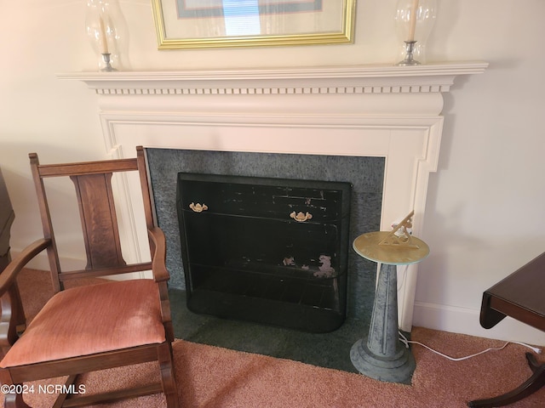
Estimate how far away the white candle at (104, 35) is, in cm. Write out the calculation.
Opposite edges: (99, 16), (105, 54)
Actual size ≈ 16.8 cm
Size in pixels = √((105 - 99)² + (54 - 16)²) = 38 px
Focal length ≈ 410 px
Distance = focal length × actual size / size in pixels = 410 × 16.8 / 38 = 181.3 cm
